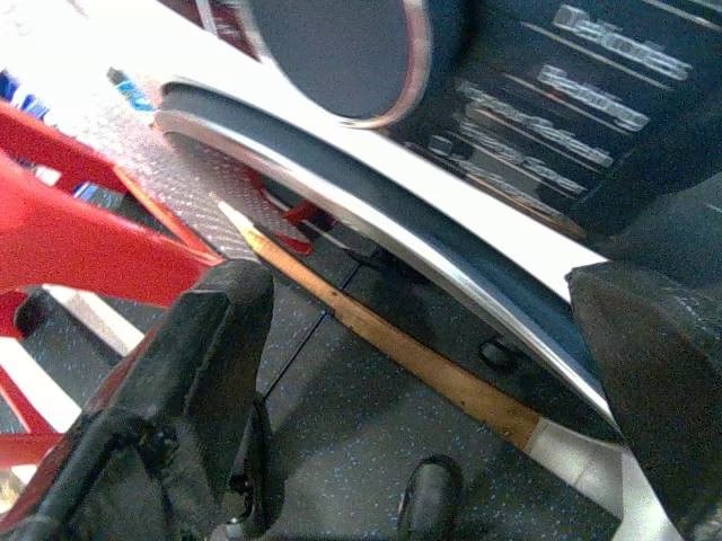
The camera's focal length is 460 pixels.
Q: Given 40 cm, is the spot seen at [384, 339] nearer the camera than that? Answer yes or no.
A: No
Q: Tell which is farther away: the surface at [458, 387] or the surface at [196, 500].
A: The surface at [458, 387]
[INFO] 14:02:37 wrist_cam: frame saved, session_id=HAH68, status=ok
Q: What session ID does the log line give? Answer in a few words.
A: HAH68
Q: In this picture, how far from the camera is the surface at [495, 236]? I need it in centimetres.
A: About 16.4 cm
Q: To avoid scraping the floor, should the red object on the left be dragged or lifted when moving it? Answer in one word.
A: Lift
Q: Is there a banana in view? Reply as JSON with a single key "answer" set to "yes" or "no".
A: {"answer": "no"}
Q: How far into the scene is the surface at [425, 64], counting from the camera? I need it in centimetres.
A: About 10.6 cm
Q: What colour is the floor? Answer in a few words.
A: Dark grey with light specks
